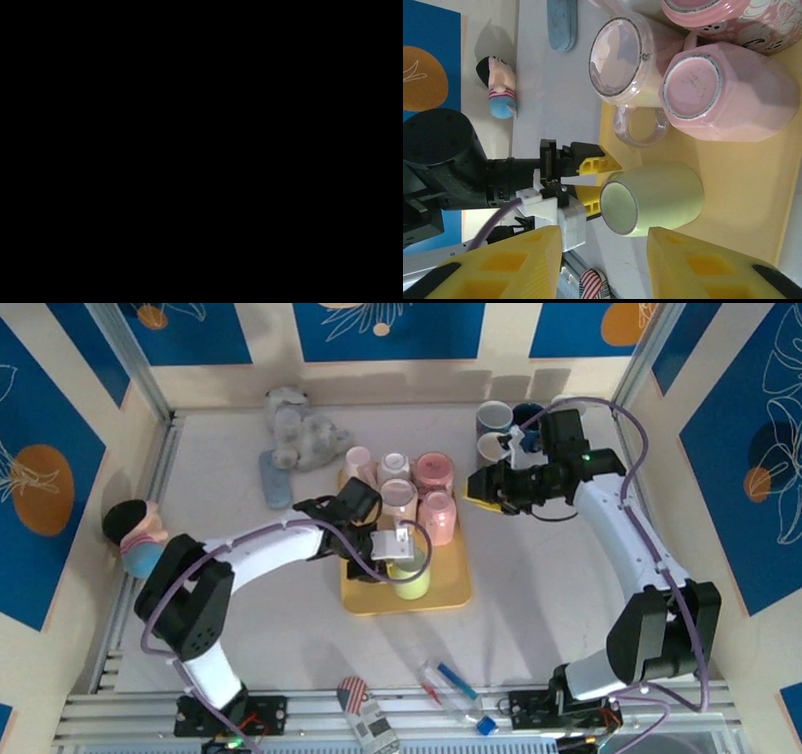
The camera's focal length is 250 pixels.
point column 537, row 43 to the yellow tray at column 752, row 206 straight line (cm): 56.5
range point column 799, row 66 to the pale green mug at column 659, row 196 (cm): 17.2
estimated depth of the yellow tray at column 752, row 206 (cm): 24.8
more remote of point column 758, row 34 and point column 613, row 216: point column 613, row 216
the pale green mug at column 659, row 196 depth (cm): 25.0
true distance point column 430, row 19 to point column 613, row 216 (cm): 69.7
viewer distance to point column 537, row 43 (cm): 59.6
